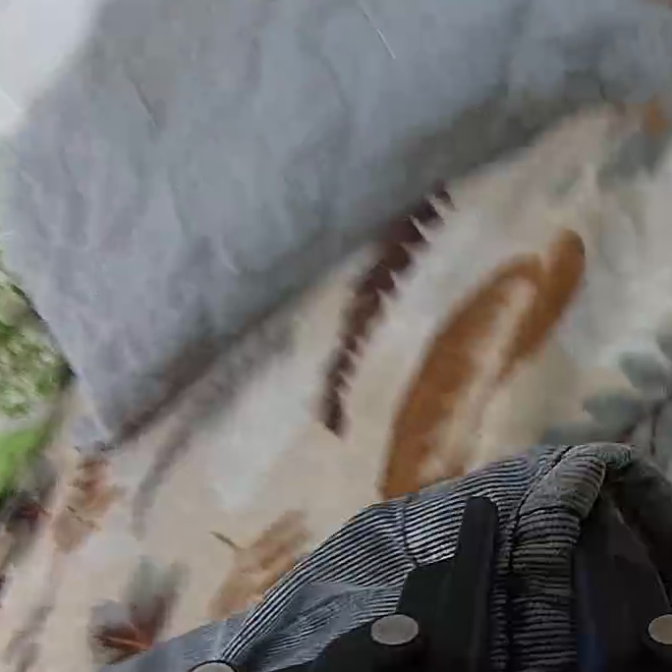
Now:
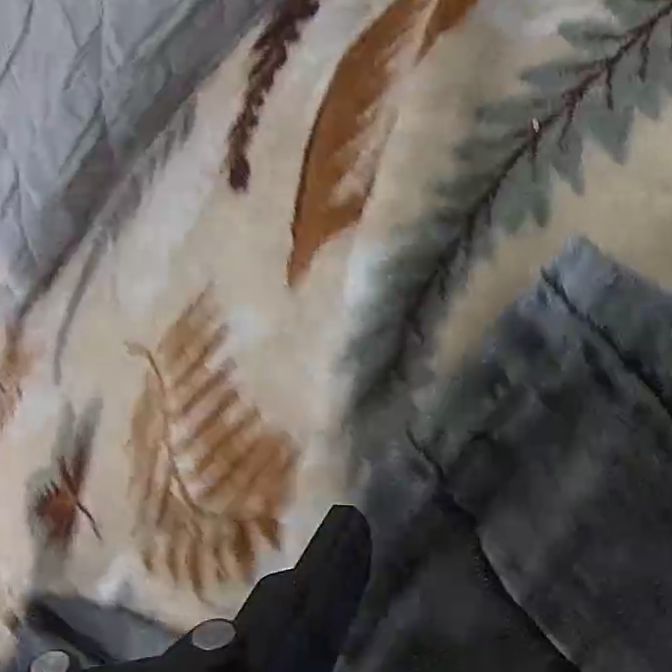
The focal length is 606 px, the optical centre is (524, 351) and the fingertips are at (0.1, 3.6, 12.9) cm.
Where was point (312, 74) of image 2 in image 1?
[404, 343]
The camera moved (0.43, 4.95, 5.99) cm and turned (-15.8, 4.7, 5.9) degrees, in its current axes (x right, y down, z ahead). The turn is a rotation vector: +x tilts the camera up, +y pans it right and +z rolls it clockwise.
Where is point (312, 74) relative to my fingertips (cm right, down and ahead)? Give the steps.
Same point in image 1: (404, 343)
Lens distortion: too large to triangulate
Depth ≈ 27.6 cm
Right of the camera ≈ -11.0 cm
Down from the camera ≈ -14.4 cm
Offset = (right, down, depth) - fingertips = (-11.0, -14.4, 27.6) - (0.1, 3.6, 12.9) = (-11.1, -18.0, 14.7) cm
Would the fingertips close on that exact spot? no
